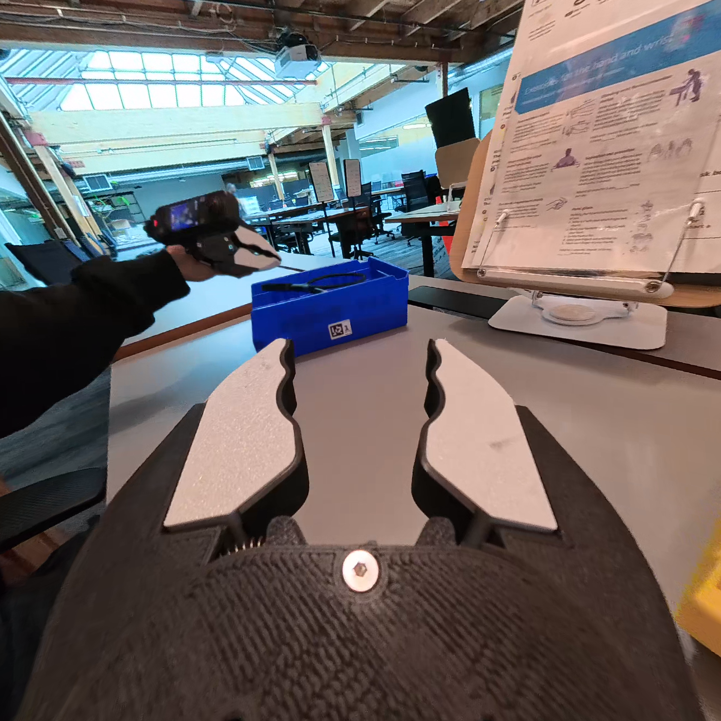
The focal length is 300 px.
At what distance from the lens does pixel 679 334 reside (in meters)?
0.417

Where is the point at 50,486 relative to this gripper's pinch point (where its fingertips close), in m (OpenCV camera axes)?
(-0.409, 0.175, 0.254)

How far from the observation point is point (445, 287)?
0.751 meters

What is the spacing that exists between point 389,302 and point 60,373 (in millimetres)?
472

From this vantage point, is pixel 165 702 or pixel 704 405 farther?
pixel 704 405

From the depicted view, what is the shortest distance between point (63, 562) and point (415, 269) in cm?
373.9

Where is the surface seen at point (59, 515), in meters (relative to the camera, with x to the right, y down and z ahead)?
(-0.362, 0.186, 0.364)

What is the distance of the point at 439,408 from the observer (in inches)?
3.52

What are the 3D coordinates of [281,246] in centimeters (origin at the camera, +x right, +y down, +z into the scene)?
(-128.4, -185.4, 493.8)

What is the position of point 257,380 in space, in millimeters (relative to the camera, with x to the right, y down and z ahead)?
(-34, 7, 100)

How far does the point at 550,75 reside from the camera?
0.405 metres

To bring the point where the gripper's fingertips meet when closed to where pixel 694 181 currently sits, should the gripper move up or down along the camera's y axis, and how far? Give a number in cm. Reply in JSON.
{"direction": "up", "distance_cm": 17.5}

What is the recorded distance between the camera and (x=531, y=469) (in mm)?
71

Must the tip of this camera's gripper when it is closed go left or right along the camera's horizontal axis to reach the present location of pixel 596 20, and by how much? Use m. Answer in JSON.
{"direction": "right", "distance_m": 0.293}

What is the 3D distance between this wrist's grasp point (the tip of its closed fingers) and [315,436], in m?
0.240

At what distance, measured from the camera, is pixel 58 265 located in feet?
3.536

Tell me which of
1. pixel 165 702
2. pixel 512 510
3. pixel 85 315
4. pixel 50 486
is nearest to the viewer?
pixel 165 702

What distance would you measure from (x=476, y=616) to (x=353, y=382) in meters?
0.400

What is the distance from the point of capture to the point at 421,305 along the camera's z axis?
68.2 cm

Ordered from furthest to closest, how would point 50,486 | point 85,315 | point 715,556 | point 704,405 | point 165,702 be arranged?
point 50,486 → point 85,315 → point 704,405 → point 715,556 → point 165,702

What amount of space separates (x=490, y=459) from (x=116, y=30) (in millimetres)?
6028

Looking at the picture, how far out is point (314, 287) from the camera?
615mm

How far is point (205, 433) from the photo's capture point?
8.0cm

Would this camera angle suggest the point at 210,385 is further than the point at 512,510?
Yes

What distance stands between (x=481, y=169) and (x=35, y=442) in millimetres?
2600

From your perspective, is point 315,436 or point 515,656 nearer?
point 515,656

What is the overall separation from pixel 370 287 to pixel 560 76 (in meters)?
0.370
